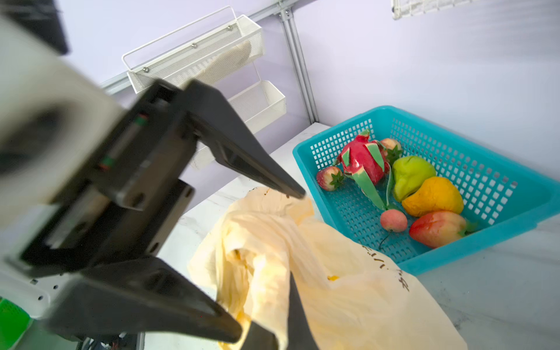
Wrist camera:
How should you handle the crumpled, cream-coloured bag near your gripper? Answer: Grip it gently and move it slowly, because it looks thin and could tear or snag.
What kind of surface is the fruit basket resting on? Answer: It is resting on a white surface with a faint grey marble pattern.
Could you estimate how far the red-pink dragon fruit near [363, 160] is from the camera? (in millimeters) A rough figure will do. Answer: 412
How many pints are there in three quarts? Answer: Six pints
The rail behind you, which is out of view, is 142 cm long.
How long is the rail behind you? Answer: The rail behind you is 142 cm long.
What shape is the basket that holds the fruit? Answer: The basket is rectangular, with raised sides that have many small holes.
Identify whichever of the strawberry near [329, 178] and the orange pear near [432, 197] lies farther from the camera. Answer: strawberry
